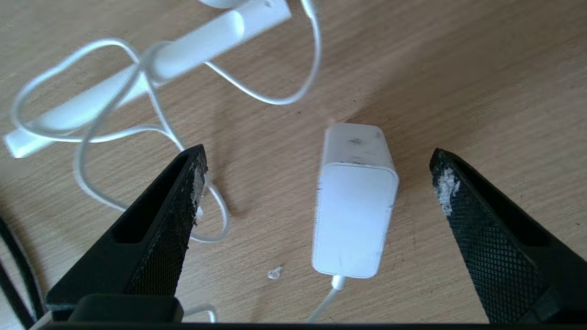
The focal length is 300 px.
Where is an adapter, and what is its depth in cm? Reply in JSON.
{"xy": [355, 201], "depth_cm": 10.6}
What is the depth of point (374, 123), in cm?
15.1
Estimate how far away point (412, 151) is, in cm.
15.2
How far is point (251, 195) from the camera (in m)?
0.166
